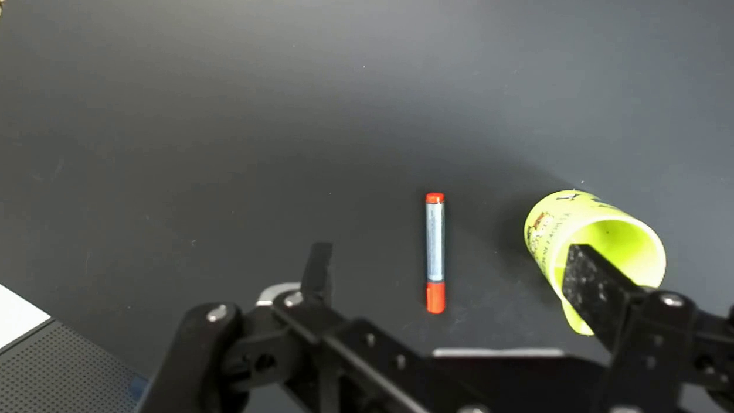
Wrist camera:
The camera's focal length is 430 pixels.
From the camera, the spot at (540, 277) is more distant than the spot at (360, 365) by 36 cm.
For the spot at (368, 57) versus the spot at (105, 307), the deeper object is the spot at (105, 307).
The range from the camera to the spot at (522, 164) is 42 cm.
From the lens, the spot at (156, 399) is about 8 cm away.
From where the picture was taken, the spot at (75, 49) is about 44 cm away.
